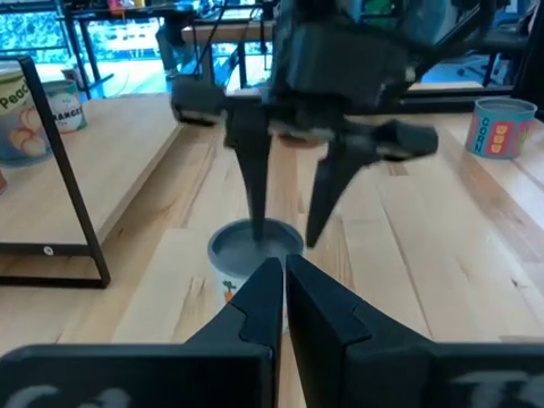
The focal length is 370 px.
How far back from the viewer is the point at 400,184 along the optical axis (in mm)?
426

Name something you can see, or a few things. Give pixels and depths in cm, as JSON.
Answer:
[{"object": "shelf", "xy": [125, 160], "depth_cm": 40.0}]

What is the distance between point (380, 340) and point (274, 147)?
475 millimetres

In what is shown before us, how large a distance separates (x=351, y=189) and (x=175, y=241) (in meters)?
0.202

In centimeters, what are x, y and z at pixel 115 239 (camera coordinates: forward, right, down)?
(34.9, -15.4, 3.5)

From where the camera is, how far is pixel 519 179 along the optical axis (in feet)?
1.404

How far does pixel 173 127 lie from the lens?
1.574 feet

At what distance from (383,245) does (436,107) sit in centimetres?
38.0

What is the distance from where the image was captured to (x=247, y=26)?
68.45 inches

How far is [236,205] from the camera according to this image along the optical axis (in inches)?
15.64

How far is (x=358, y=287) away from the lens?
0.959 ft

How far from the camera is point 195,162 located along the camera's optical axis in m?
0.492

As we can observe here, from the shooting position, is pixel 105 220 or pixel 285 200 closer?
pixel 105 220

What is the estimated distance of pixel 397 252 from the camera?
32.7cm

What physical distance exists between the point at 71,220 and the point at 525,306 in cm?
35.8

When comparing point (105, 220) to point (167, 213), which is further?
point (167, 213)

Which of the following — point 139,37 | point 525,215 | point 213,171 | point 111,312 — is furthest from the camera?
point 139,37

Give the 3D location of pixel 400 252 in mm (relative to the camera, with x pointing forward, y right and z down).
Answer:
(327, 111, 42)
